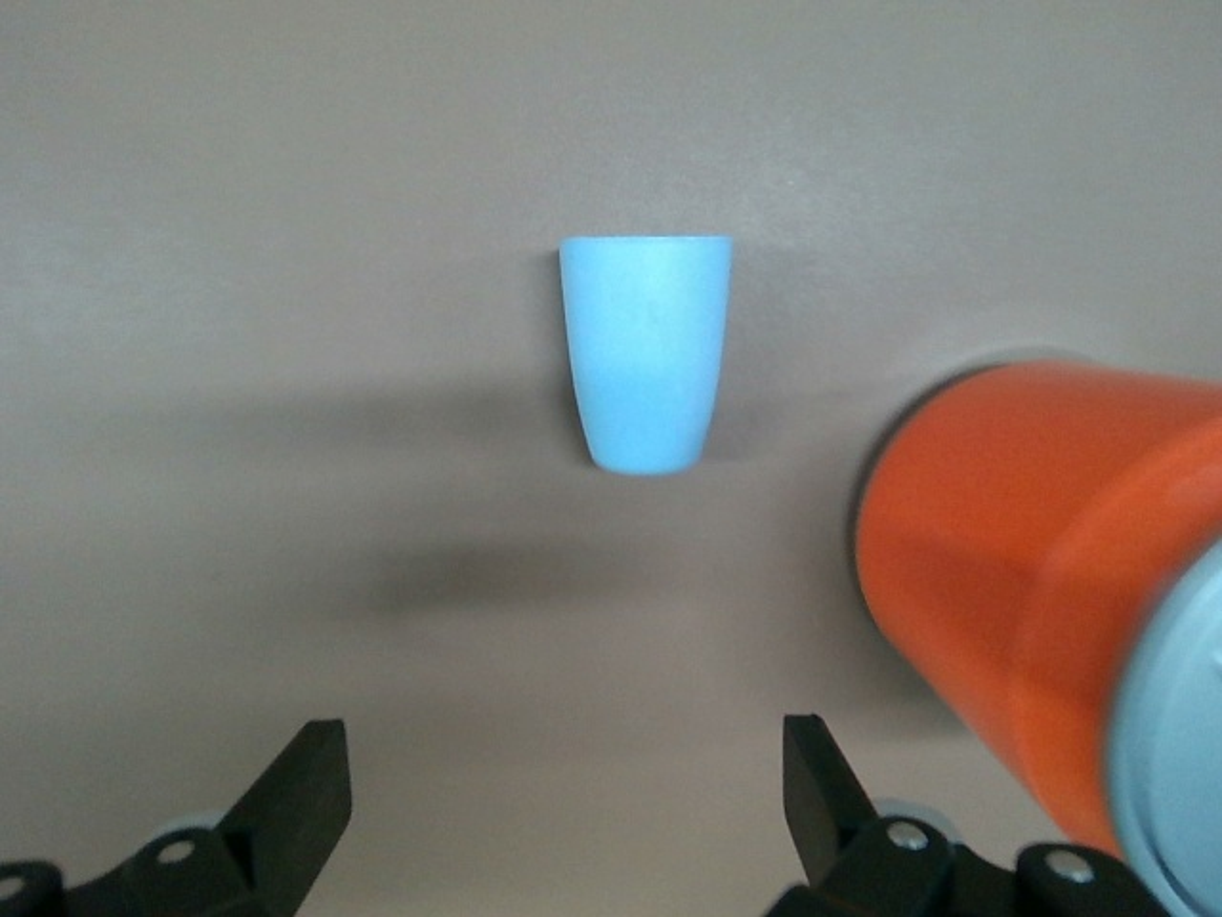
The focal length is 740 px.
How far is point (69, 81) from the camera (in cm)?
34.7
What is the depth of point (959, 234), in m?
0.363
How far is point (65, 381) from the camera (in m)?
0.376
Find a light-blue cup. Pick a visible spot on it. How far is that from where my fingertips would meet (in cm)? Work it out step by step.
Where the fingertips would meet: pixel (567, 730), depth ≈ 16.4 cm
Light-blue cup: pixel (646, 297), depth ≈ 30.5 cm
Ahead = object depth − fingertip depth = 30.5 − 16.4 = 14.1 cm
Right of the fingertips ≈ 2.3 cm
Down from the fingertips ≈ -12.8 cm
Distance = √(ahead² + right² + down²) = √(14.1² + 2.3² + (-12.8)²) = 19.2 cm
